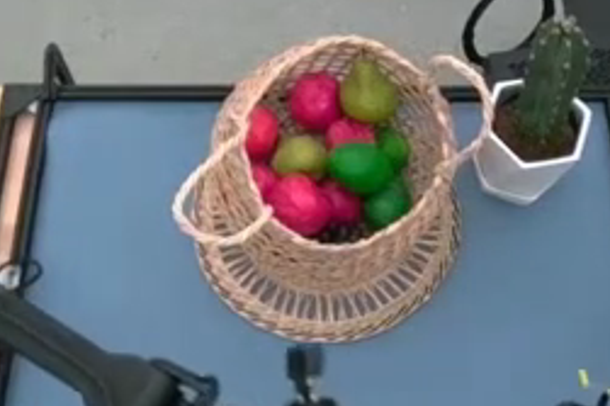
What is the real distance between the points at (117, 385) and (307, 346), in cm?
17.6
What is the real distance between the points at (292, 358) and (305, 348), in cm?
2.5
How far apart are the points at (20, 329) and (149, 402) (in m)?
0.12
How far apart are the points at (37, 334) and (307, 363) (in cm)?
24.1
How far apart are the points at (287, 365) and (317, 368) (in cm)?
4.5
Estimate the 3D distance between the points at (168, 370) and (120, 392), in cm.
4.5
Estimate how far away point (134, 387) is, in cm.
66.0
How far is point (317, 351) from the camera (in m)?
0.72
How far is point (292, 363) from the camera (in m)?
0.74
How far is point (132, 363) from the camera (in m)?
0.66
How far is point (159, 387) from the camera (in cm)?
66.4
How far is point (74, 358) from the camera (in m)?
0.65
